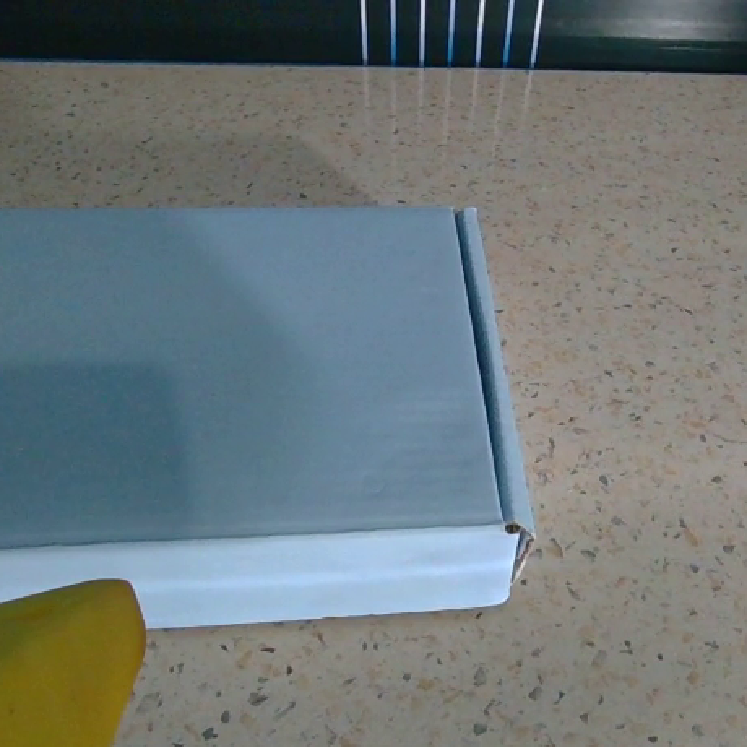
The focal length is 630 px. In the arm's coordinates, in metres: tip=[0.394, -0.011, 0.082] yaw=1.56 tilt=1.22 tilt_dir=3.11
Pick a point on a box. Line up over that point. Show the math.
Box: pixel (241, 413)
Where the gripper would land: (432, 746)
Gap right in the picture ≈ -0.053 m
Gap up in the picture ≈ 0.066 m
Picture right, in the arm's axes = (cos(yaw), sin(yaw)) = (cos(1.56), sin(1.56)) = (0.011, 1.000)
Picture up, in the arm's axes = (-sin(yaw), cos(yaw)) = (-1.000, 0.011)
Move = gap right × picture right + gap up × picture up = -0.053 × (0.011, 1.000) + 0.066 × (-1.000, 0.011) = (-0.067, -0.052) m
Target = tip + move = (0.394, -0.011) + (-0.067, -0.052) = (0.327, -0.063) m
Length of the move = √((-0.067)² + (-0.052)²) = 0.085 m
Lined up before moving (within 0.02 m)? 0.085 ≥ 0.02, so no
